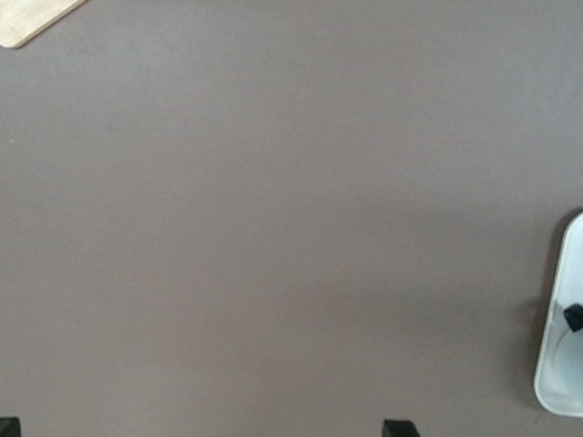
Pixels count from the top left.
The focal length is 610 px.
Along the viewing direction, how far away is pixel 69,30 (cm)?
58.6 cm, roughly.
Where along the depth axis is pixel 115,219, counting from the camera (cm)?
Roughly 61.8 cm.
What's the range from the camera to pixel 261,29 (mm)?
That's 594 mm.
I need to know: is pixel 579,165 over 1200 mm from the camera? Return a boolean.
false
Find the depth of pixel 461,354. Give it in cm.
Estimated at 65.6 cm.
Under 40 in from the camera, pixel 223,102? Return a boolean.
true
